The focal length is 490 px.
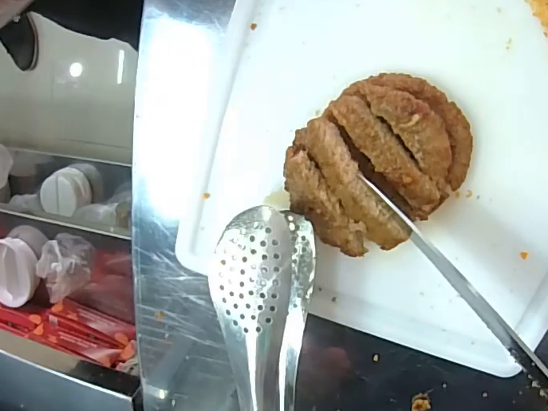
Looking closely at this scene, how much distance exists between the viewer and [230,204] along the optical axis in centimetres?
29.8

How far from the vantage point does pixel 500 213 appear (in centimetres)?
25.9

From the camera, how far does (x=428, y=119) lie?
23.0 cm

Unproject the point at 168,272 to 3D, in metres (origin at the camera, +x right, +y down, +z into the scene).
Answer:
(-0.075, 0.046, 0.340)

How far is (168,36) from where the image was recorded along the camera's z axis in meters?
0.287

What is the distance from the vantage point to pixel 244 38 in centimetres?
26.7

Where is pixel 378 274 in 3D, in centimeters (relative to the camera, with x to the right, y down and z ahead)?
(6.4, 4.2, 29.0)

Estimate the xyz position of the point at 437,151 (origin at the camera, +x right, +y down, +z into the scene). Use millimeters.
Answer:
(81, -28, 235)

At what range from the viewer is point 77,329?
30.36 inches

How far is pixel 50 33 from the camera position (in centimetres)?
119.3

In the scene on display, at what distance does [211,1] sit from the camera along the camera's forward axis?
0.272 metres

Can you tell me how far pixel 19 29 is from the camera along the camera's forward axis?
1.178 metres
